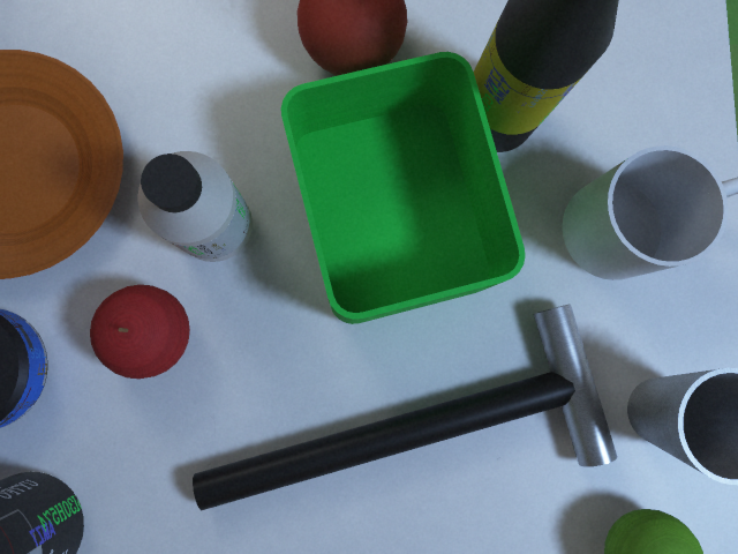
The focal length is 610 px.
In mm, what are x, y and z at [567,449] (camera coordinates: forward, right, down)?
(443, 144, 125)

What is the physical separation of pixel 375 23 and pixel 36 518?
0.372m

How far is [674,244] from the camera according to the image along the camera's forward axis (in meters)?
0.436

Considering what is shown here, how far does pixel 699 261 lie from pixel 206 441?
38.7 centimetres

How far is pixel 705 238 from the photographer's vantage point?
396 mm

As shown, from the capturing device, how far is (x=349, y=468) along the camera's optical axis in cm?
43.5

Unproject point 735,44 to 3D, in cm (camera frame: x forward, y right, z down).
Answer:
(116.9, 69.8, -44.3)

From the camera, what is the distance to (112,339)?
1.254 ft

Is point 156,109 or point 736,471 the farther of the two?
point 156,109

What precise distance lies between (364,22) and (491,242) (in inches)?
6.71

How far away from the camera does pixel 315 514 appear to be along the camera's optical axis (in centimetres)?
43.0

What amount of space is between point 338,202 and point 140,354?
0.569 ft

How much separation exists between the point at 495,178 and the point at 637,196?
0.475ft

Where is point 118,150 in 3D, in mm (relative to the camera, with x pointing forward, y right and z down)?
(436, -178, -90)

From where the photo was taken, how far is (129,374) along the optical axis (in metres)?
0.394

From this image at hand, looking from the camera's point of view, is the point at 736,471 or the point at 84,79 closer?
the point at 736,471

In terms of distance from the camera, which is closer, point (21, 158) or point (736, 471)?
point (736, 471)

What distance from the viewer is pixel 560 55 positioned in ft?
1.048

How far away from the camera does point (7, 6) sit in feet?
1.515

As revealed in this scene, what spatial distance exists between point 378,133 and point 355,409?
0.670ft

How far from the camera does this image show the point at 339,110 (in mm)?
430
